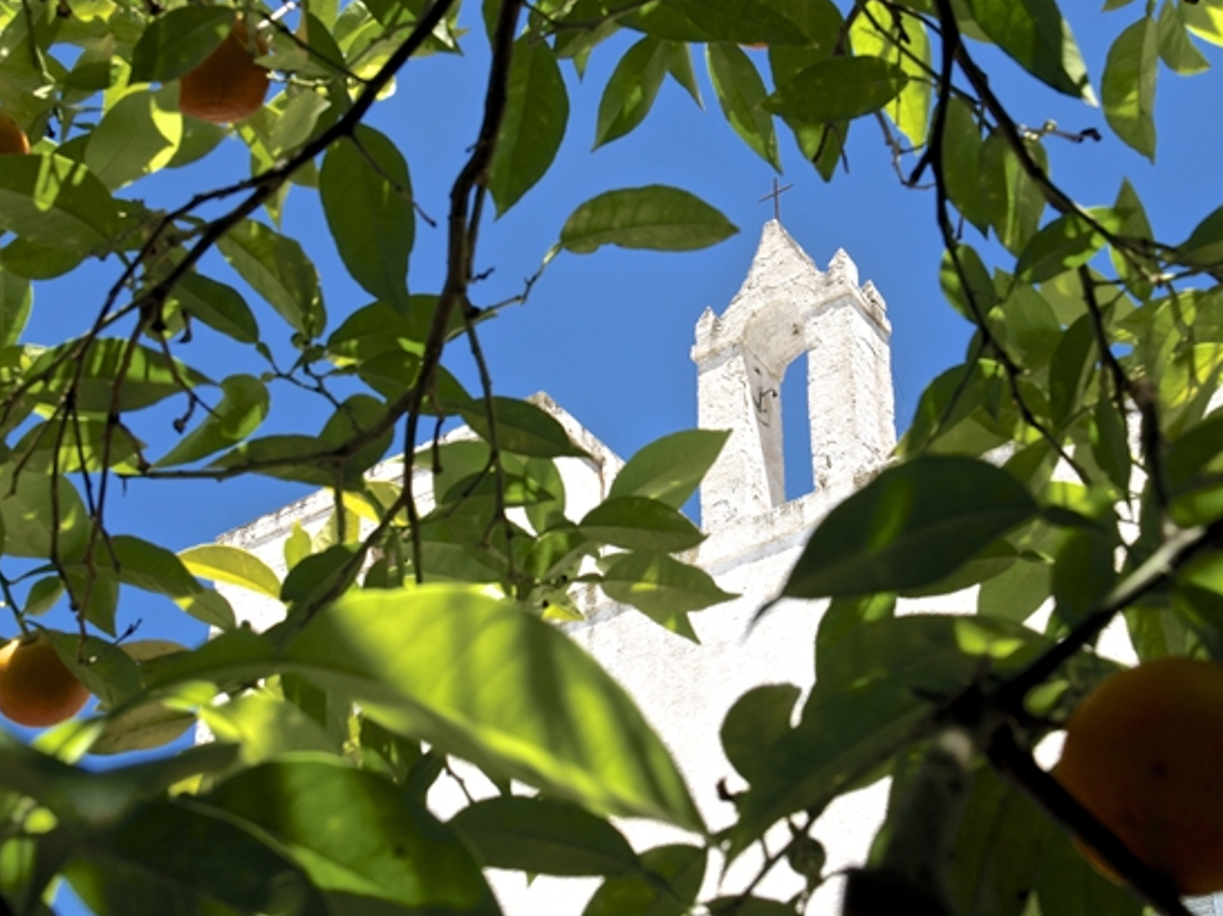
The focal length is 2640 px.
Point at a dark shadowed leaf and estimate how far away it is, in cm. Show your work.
Location: (910, 527)
Edge pixels: (782, 587), (1018, 482)
Span in the image = sqrt((1018 - 782)^2 + (587 - 482)^2) = 258 px
Real span ≈ 7.3 cm
Depth = focal length * real span / span in the image = 2640 * 7.3 / 258 = 74.7 cm
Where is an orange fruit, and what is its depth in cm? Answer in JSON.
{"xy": [1188, 771], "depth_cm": 71.1}
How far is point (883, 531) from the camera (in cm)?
74.3
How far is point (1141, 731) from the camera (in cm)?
72.1
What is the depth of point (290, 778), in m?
0.72
